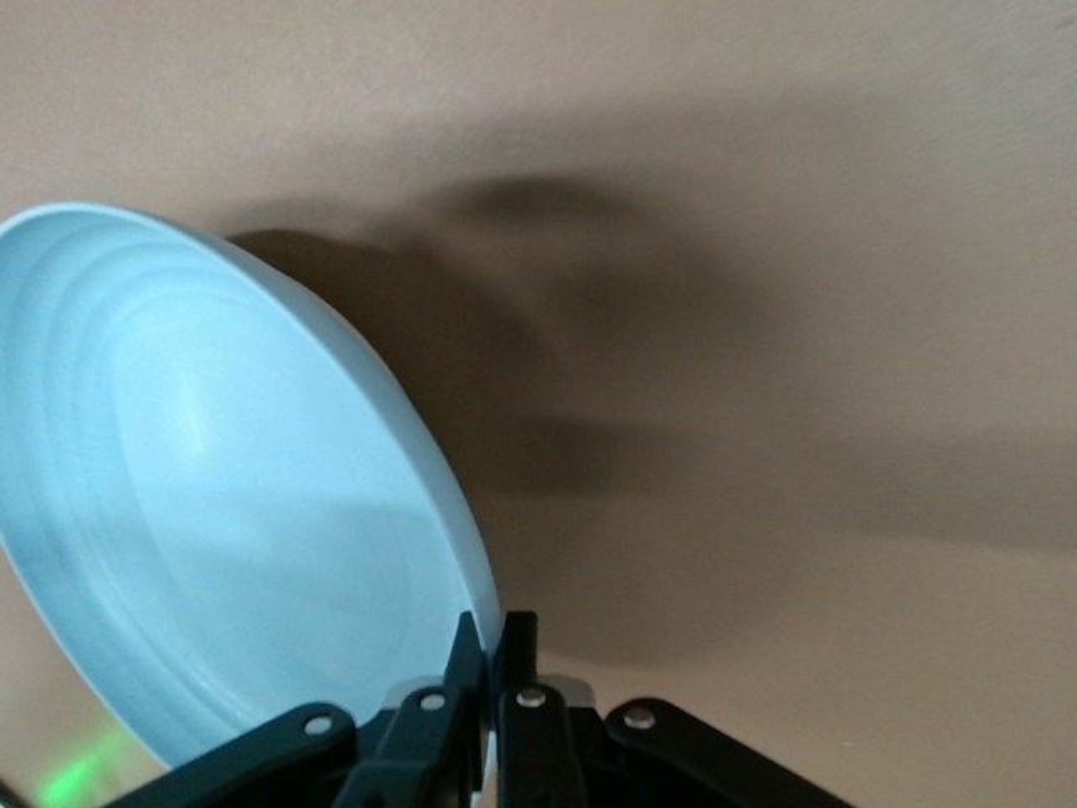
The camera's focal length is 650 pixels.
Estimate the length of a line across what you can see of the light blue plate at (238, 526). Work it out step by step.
True size: about 15.4 cm
Edge pixels: (43, 208), (348, 710)
Apparent size = sqrt((348 - 43)^2 + (710 - 208)^2) = 587 px
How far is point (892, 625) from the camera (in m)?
0.220
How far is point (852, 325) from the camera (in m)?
0.187
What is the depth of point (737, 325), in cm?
19.9
